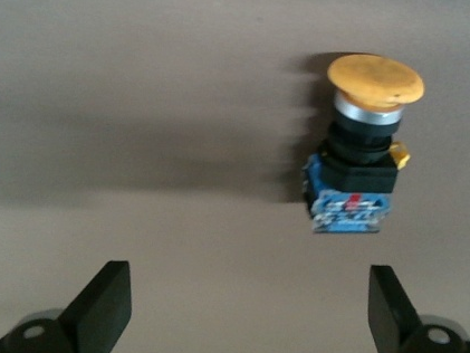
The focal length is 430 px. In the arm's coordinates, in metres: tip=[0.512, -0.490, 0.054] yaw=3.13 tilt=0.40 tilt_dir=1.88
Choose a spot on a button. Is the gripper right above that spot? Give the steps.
Button: at (362, 148)
Spot straight below the gripper: (240, 196)
Error right in the picture ~ 0.053 m
Error up in the picture ~ 0.039 m
Picture right, in the arm's axes = (cos(yaw), sin(yaw)) = (cos(3.13), sin(3.13)) = (-1.000, 0.012)
Picture up, in the arm's axes = (-sin(yaw), cos(yaw)) = (-0.012, -1.000)
Move = error right * picture right + error up * picture up = 0.053 * (-1.000, 0.012) + 0.039 * (-0.012, -1.000) = (-0.053, -0.038) m
New position = tip + move = (0.512, -0.490) + (-0.053, -0.038) = (0.459, -0.528) m
Distance to move = sqrt((-0.053)**2 + (-0.038)**2) = 0.065 m
Lined up (within 0.02 m)? 0.065 >= 0.02, so no
